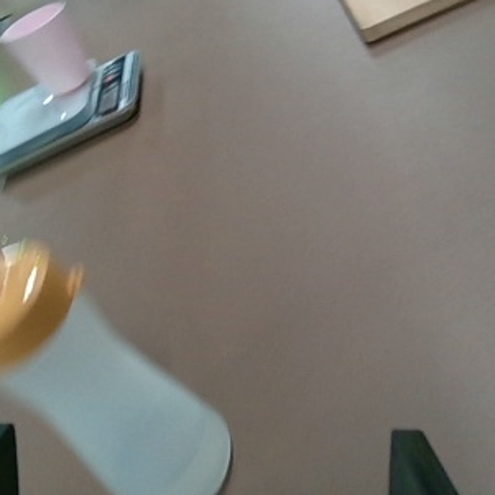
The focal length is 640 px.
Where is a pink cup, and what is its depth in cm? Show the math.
Pixel: (43, 43)
Opposite edges: (28, 13), (67, 91)
Apparent span = √((67 − 28)² + (91 − 13)²) = 87 px
Real span ≈ 10.2 cm
Distance = focal length × real span / apparent span = 640 × 10.2 / 87 = 75.0 cm
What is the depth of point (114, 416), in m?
0.290
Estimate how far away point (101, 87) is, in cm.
74.7
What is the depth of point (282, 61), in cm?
64.4
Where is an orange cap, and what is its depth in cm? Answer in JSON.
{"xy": [10, 305], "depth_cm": 25.0}
